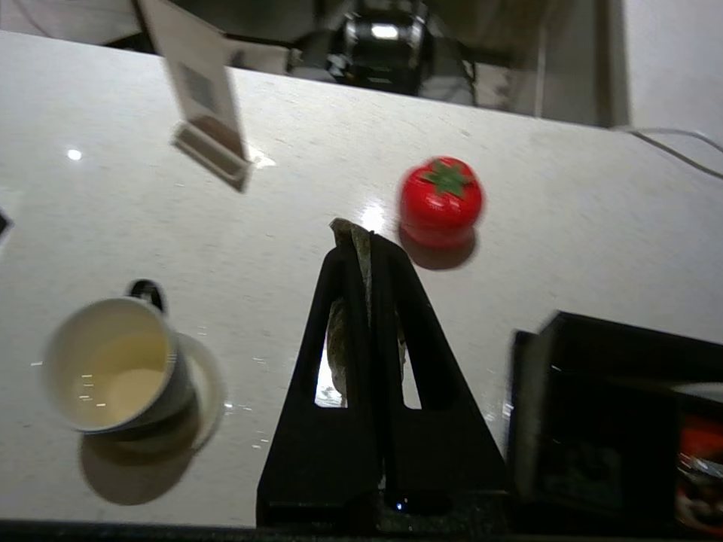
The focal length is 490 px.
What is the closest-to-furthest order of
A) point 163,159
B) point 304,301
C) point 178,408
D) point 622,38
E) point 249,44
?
point 178,408 < point 304,301 < point 163,159 < point 622,38 < point 249,44

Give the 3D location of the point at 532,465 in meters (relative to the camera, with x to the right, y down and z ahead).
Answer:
(0.105, 0.121, 0.306)

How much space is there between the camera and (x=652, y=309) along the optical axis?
43.1cm

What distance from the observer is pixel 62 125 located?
52.4 centimetres

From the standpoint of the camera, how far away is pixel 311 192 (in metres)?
0.489

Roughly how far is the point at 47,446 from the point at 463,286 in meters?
0.370

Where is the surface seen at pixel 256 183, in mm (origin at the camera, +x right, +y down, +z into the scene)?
(-109, -90, 495)

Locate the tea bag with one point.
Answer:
(356, 240)

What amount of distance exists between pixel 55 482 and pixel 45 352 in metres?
0.124

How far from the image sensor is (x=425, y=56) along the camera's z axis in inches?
51.78

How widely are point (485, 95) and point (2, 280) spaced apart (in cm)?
147.0

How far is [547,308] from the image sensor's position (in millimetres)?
427

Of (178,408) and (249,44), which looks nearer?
(178,408)

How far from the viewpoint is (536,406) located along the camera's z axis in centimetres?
32.3

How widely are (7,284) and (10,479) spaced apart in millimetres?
180

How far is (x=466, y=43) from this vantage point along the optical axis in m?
1.567

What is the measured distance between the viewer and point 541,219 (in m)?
0.471

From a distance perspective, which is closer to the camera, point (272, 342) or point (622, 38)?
point (272, 342)
